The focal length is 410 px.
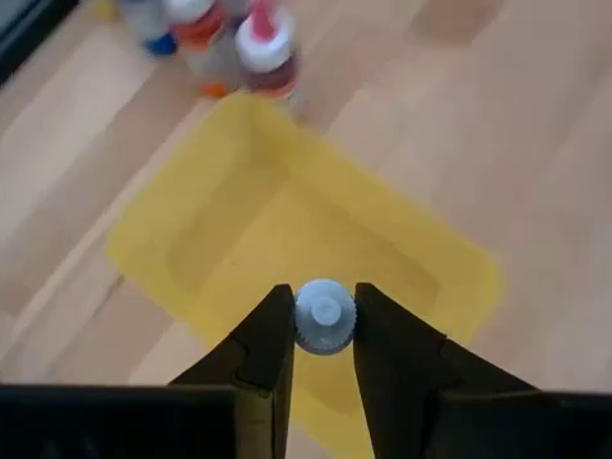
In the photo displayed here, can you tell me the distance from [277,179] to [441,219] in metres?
0.12

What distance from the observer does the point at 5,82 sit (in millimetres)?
320

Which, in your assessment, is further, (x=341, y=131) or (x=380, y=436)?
(x=341, y=131)

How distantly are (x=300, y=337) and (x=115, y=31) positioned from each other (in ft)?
1.12

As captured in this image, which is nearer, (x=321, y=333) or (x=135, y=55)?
(x=321, y=333)

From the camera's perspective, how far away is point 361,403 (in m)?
0.08

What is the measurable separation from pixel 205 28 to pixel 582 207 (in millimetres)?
273

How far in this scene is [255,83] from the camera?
23.7 centimetres

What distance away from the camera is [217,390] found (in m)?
0.04

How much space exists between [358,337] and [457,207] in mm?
228

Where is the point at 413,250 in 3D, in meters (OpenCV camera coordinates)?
(0.072, 0.014, 0.287)

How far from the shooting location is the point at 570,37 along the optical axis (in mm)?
328

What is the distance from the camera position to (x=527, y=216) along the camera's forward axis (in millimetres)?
293

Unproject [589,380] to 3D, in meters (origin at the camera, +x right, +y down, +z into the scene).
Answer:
(0.173, 0.093, 0.266)

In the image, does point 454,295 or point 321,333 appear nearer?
point 321,333

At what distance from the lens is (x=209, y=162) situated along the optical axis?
302 millimetres

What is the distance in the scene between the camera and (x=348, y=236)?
0.29m
